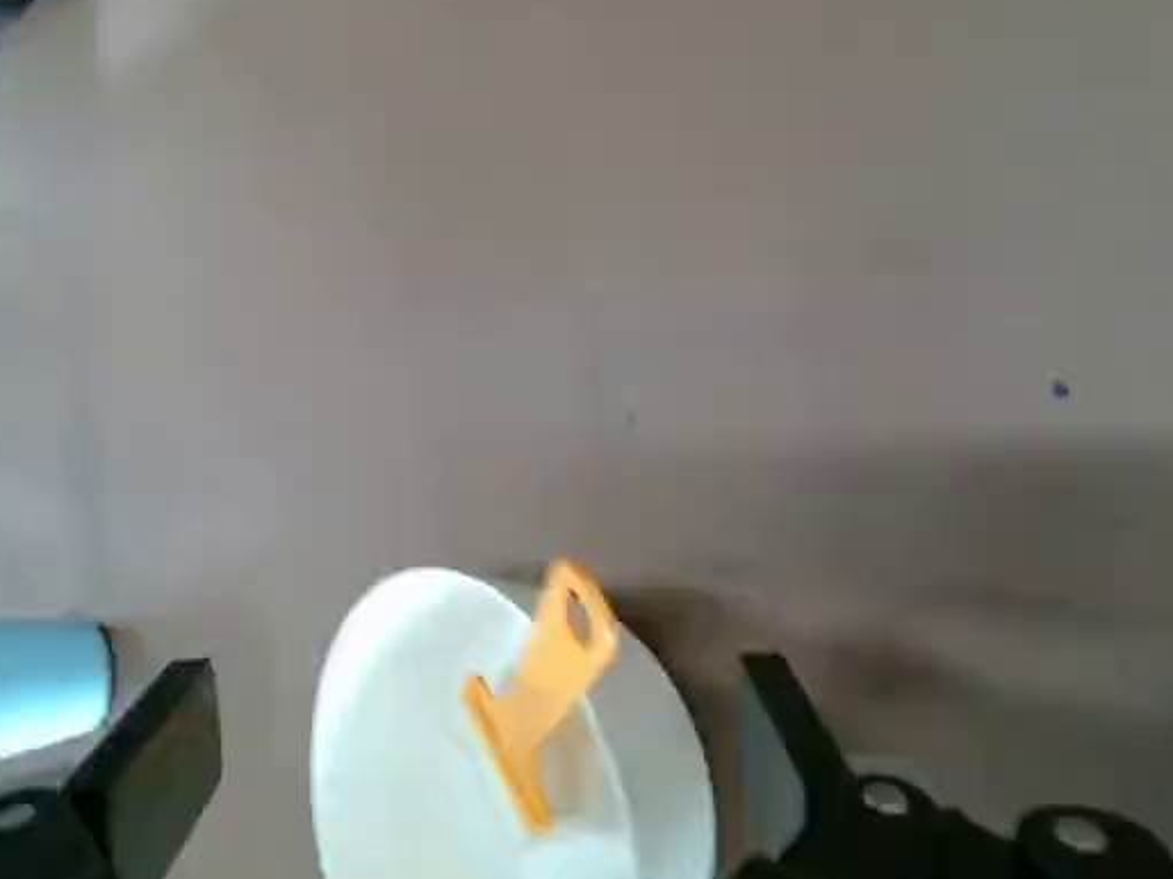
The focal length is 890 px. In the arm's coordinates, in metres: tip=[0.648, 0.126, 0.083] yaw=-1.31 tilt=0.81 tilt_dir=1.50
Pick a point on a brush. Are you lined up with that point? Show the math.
Brush: pixel (545, 686)
Where the gripper would land, going straight down: (625, 631)
Error right in the picture ≈ -0.027 m
Error up in the picture ≈ -0.016 m
Picture right, in the arm's axes = (cos(yaw), sin(yaw)) = (cos(-1.31), sin(-1.31)) = (0.258, -0.966)
Picture up, in the arm's axes = (-sin(yaw), cos(yaw)) = (0.966, 0.258)
Move = error right × picture right + error up × picture up = -0.027 × (0.258, -0.966) + (-0.016) × (0.966, 0.258) = (-0.022, 0.022) m
Goal = tip + move = (0.648, 0.126) + (-0.022, 0.022) = (0.626, 0.148) m
Length of the move = √((-0.022)² + 0.022²) = 0.031 m
Lined up (within 0.02 m)? 0.031 ≥ 0.02, so no
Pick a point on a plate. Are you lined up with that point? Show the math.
Plate: pixel (415, 713)
Where the gripper would land, going straight down: (625, 631)
Error right in the picture ≈ -0.085 m
Error up in the picture ≈ -0.034 m
Picture right, in the arm's axes = (cos(yaw), sin(yaw)) = (cos(-1.31), sin(-1.31)) = (0.258, -0.966)
Picture up, in the arm's axes = (-sin(yaw), cos(yaw)) = (0.966, 0.258)
Move = error right × picture right + error up × picture up = -0.085 × (0.258, -0.966) + (-0.034) × (0.966, 0.258) = (-0.055, 0.073) m
Goal = tip + move = (0.648, 0.126) + (-0.055, 0.073) = (0.593, 0.199) m
Length of the move = √((-0.055)² + 0.073²) = 0.091 m
Lined up (within 0.02 m)? 0.091 ≥ 0.02, so no
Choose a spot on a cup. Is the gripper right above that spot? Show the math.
Cup: pixel (1, 691)
Where the gripper would land, going straight down: (625, 631)
Error right in the picture ≈ -0.378 m
Error up in the picture ≈ -0.074 m
Picture right, in the arm's axes = (cos(yaw), sin(yaw)) = (cos(-1.31), sin(-1.31)) = (0.258, -0.966)
Picture up, in the arm's axes = (-sin(yaw), cos(yaw)) = (0.966, 0.258)
Move = error right × picture right + error up × picture up = -0.378 × (0.258, -0.966) + (-0.074) × (0.966, 0.258) = (-0.169, 0.346) m
Goal = tip + move = (0.648, 0.126) + (-0.169, 0.346) = (0.479, 0.472) m
Length of the move = √((-0.169)² + 0.346²) = 0.385 m
Lined up (within 0.02 m)? 0.385 ≥ 0.02, so no
